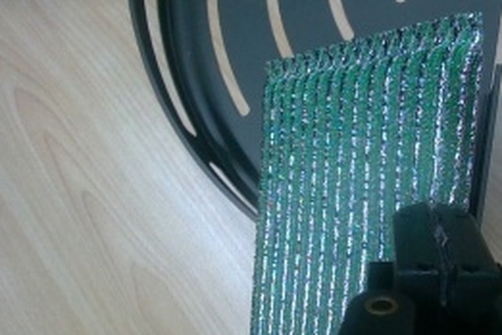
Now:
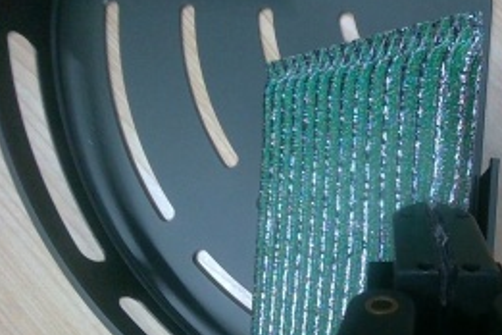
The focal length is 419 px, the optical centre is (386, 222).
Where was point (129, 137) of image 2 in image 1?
[219, 52]
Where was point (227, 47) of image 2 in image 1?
out of view
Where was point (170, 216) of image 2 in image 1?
[245, 113]
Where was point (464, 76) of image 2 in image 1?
moved
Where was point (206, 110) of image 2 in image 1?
[280, 35]
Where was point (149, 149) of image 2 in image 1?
[233, 61]
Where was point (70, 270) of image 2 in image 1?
[179, 129]
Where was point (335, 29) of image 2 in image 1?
out of view
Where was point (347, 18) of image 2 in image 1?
out of view
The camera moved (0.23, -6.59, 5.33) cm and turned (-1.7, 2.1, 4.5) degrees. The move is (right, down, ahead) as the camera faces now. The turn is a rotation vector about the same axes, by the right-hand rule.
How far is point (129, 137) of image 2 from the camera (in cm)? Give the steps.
Match in image 1: (219, 52)
Lens distortion: small
Corrected for the turn = (219, 52) rotated by (1.7, -2.1, -4.5) degrees = (185, 49)
Parallax in y = 49 - 137 = -88 px
Pixels from centre = 49 - 222 = -173 px
Depth = (focal length * move down - pixels from centre * move ahead) / parallax = (419 * (-6.59) - (-173) * 5.33) / (-88) = (-2761.21 - (-922.09)) / (-88) = -1839.12 / (-88) = 20.9 cm
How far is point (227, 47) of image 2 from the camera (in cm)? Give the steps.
Match in image 1: out of view, so can't triangulate
Depth ≈ 20.6 cm
